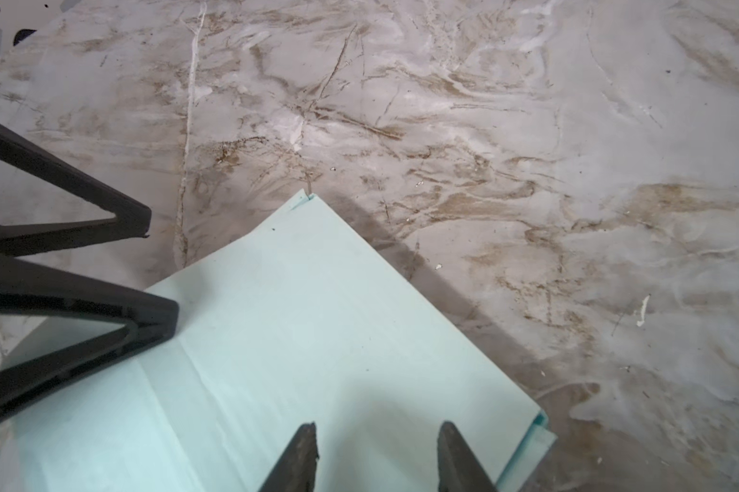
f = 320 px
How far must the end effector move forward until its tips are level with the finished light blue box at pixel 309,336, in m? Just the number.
0.042
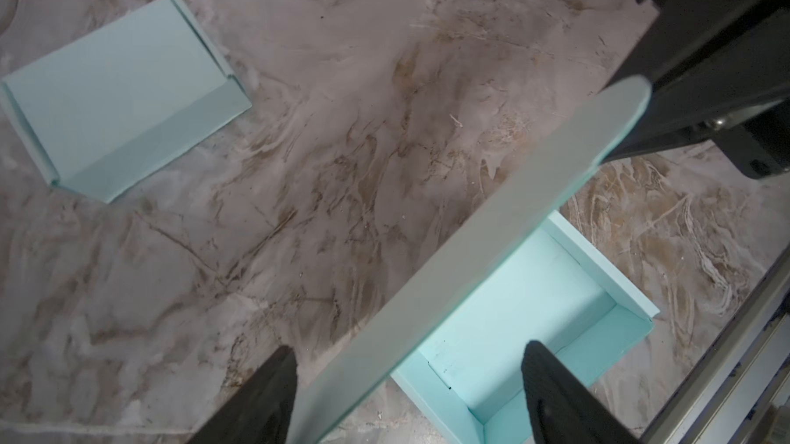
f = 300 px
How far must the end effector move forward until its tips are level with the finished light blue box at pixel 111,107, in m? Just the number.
0.187
